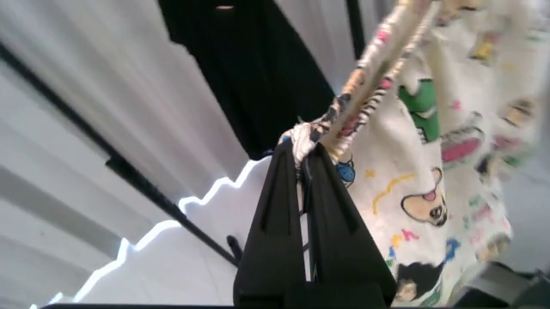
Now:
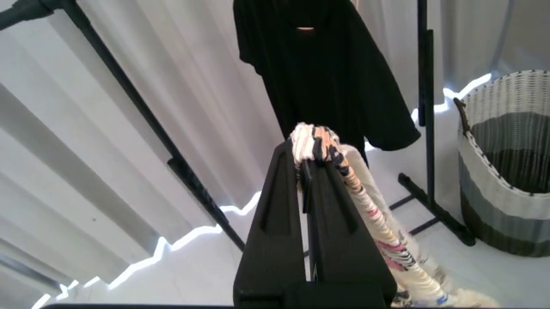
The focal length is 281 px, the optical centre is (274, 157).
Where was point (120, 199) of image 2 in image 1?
[69, 208]
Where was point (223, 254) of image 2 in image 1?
[188, 249]
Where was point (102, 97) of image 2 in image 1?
[25, 102]
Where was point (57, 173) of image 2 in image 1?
out of view
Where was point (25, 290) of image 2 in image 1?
out of view
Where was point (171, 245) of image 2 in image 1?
[134, 246]
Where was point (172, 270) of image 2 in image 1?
[139, 271]
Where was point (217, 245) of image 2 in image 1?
[182, 240]
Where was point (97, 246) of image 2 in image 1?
[51, 261]
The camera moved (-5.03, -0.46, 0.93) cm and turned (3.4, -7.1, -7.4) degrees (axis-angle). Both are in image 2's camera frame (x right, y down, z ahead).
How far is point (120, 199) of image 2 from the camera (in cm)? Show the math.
Same point in image 1: (69, 208)
Lens distortion: small
Corrected for the turn = (69, 208) rotated by (-3.4, 7.1, 7.4) degrees = (111, 198)
Disparity in x = 111 - 120 = -9 px, too small to triangulate
Estimated depth ~ 119.6 cm
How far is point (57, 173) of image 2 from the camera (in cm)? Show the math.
Same point in image 1: out of view, so can't triangulate
Estimated depth ~ 104.0 cm
